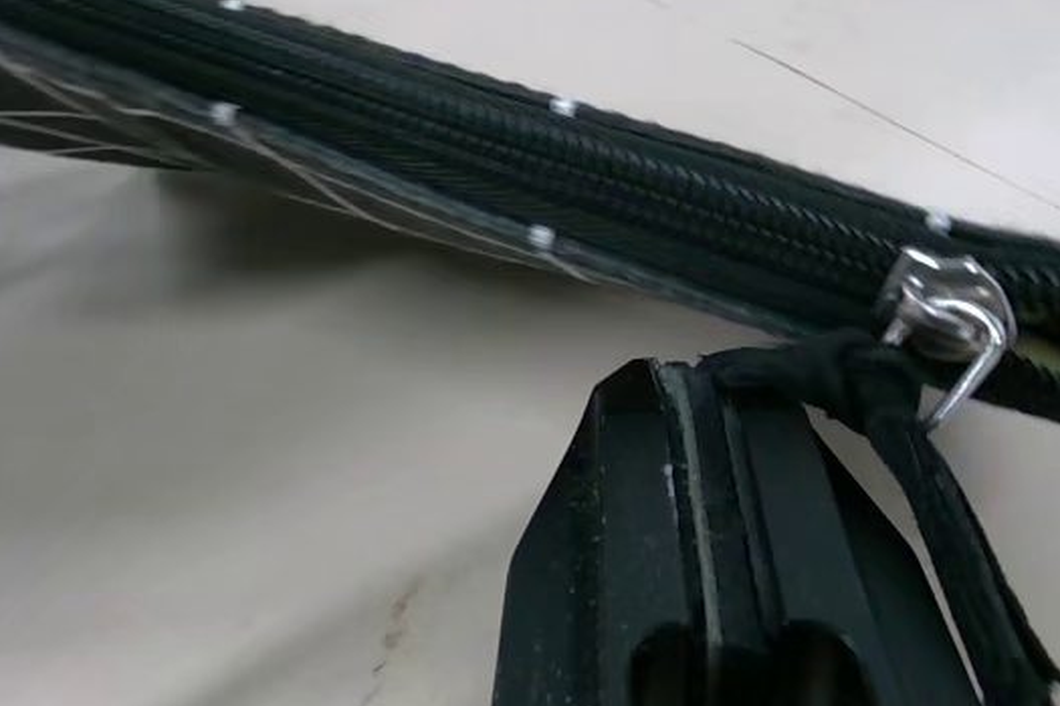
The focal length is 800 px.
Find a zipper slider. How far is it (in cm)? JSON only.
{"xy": [945, 313], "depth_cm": 7.7}
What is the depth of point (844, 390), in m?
0.074
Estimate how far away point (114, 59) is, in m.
0.094
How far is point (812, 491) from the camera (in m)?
0.066
